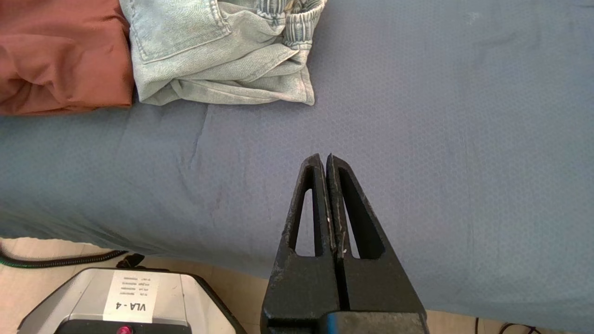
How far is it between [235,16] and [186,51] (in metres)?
0.09

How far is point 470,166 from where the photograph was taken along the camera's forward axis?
0.49 m

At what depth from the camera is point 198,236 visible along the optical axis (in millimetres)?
483

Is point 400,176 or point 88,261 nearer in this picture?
point 400,176

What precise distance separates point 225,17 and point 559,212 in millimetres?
593

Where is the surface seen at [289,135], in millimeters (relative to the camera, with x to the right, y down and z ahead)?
(-16, -53, 498)

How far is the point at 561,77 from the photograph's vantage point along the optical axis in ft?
1.83

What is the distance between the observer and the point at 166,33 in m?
0.42

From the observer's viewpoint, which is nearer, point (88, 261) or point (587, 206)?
point (587, 206)

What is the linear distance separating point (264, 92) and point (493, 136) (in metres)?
0.40

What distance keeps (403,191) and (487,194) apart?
140 mm

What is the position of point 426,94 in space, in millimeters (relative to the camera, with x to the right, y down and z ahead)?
(231, -132, 534)

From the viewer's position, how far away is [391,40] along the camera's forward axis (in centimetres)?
57.3

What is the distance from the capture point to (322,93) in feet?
1.73

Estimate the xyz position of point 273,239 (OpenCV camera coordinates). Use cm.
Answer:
(-4.0, 11.2, 46.2)

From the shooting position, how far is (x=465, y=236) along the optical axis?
0.46m

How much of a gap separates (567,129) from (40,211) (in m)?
0.93

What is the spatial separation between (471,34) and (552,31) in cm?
17.1

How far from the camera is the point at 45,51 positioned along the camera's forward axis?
1.417 ft

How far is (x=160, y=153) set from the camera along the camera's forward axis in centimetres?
48.5
